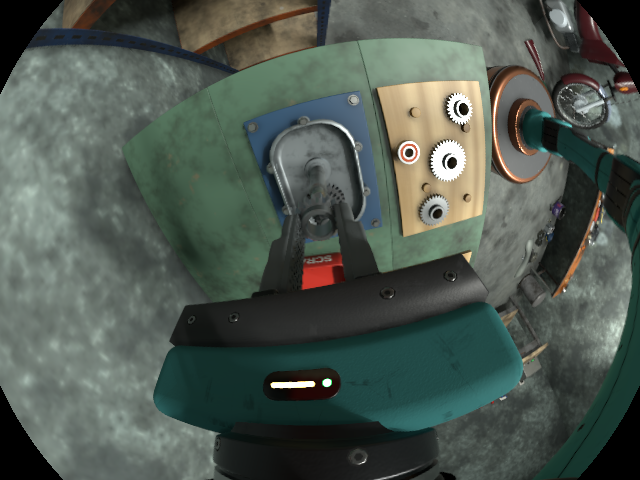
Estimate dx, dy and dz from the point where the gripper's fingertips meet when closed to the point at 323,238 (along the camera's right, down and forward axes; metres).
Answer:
(0.003, 0.013, 0.000)

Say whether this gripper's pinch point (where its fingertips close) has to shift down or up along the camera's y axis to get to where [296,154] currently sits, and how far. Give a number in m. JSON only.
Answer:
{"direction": "up", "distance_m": 0.092}

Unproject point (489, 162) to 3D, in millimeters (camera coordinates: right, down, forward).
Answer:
(282, -129, 256)

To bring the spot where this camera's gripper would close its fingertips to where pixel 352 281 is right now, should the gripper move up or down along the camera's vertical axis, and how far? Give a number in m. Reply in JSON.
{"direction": "down", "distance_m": 0.027}

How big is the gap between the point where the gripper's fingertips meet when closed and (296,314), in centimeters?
9.9

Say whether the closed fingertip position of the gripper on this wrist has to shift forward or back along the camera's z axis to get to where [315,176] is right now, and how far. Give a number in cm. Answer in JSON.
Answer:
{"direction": "forward", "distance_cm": 5.6}

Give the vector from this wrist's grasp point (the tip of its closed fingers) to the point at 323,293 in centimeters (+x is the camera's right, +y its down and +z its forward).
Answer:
(0.2, 3.1, -8.7)

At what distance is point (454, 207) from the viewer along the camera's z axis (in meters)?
0.297

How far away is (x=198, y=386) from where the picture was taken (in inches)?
1.70

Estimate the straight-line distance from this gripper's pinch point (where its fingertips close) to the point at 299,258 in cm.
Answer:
4.1

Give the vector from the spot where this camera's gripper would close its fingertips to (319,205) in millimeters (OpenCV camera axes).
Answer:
(0, -10, -8)

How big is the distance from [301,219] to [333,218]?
0.023 m

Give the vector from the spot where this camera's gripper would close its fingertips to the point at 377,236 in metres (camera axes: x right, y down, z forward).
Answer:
(0.094, 0.008, 0.185)

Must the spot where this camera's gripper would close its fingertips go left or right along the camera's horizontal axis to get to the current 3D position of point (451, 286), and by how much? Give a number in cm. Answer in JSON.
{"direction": "right", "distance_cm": 3.9}

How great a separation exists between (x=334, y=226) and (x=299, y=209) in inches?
1.07

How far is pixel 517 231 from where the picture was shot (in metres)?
1.361

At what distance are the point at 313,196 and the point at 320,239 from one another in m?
0.031

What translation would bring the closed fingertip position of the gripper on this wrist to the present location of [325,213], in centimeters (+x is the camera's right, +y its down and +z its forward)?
(0.4, -0.4, -1.2)

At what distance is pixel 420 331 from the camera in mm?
45

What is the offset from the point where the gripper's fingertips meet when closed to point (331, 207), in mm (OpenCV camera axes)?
(9, -9, -5)
